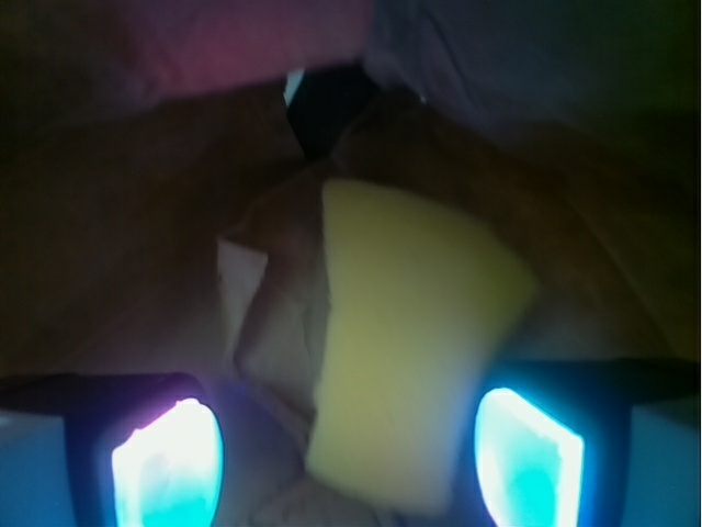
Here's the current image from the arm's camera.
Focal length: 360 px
1. The point at (338, 505) — depth?
7.5 cm from the camera.
2. The point at (151, 361) is how far from the camera?
I'd say 8.8 cm.
3. Now find how far the point at (151, 361) is from the point at (101, 344).
Around 1.5 cm, point to point.
4. How far away from the viewer does the point at (301, 483) sit?
Close to 7.7 cm.
5. From the camera, how far is the point at (103, 337)?
The camera is 8.9 cm from the point at (103, 337).
6. Let me know the depth of the point at (303, 483).
Close to 7.7 cm.
7. Find the depth of the point at (271, 434).
About 8.1 cm.
